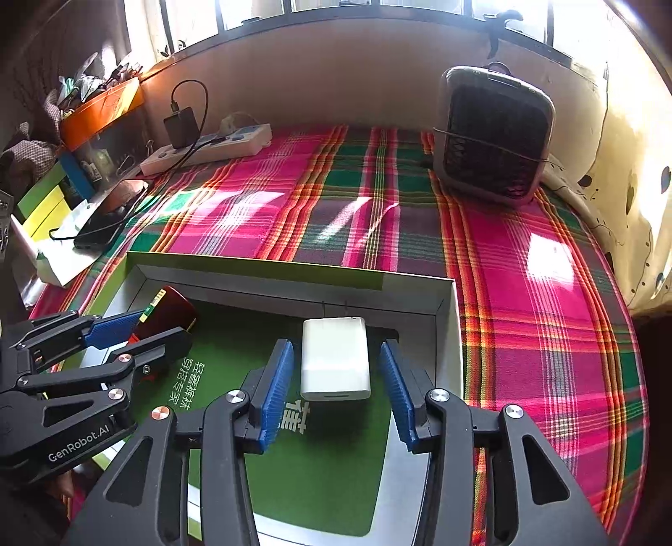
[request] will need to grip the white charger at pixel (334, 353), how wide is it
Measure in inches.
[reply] 1.2
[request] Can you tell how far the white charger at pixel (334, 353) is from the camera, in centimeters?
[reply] 11.9
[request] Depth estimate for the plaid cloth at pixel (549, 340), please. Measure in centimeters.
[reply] 12.9
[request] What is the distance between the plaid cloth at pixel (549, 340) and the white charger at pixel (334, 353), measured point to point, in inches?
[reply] 5.9
